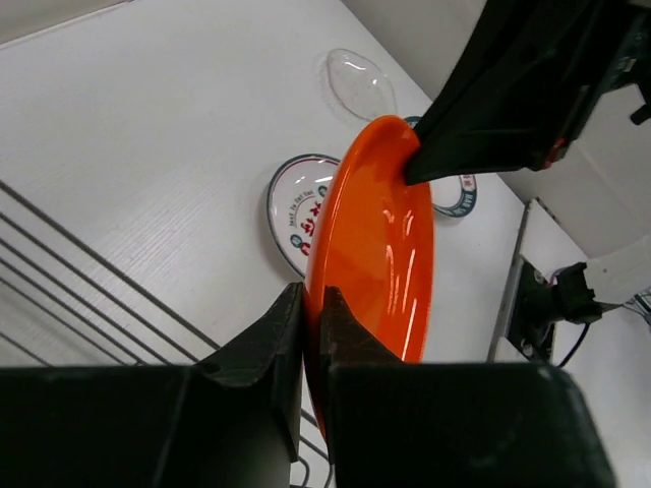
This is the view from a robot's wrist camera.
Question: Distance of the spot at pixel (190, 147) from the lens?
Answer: 0.459 metres

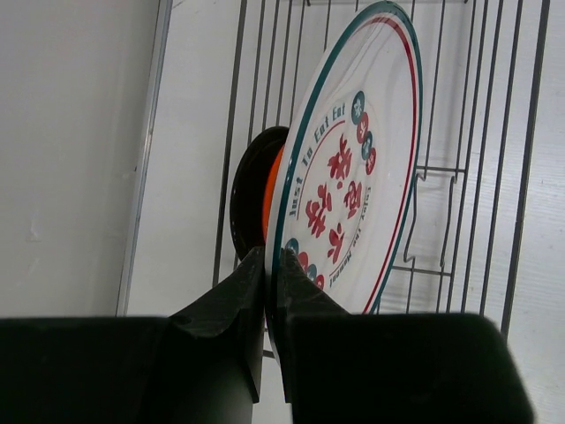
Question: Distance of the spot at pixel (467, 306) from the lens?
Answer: 0.374 metres

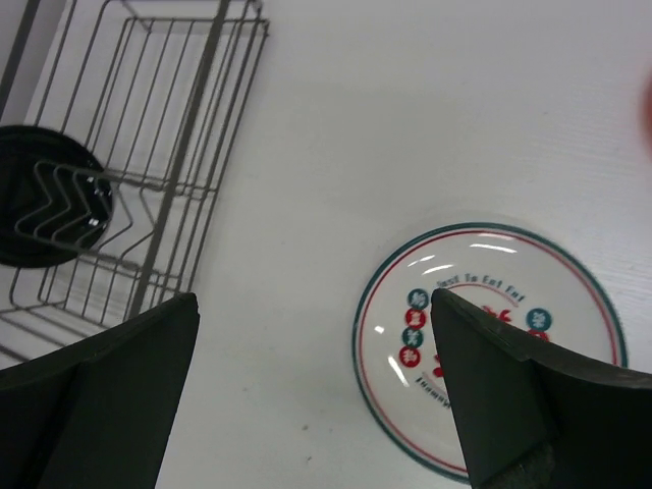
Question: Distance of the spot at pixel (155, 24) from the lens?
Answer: 0.504 metres

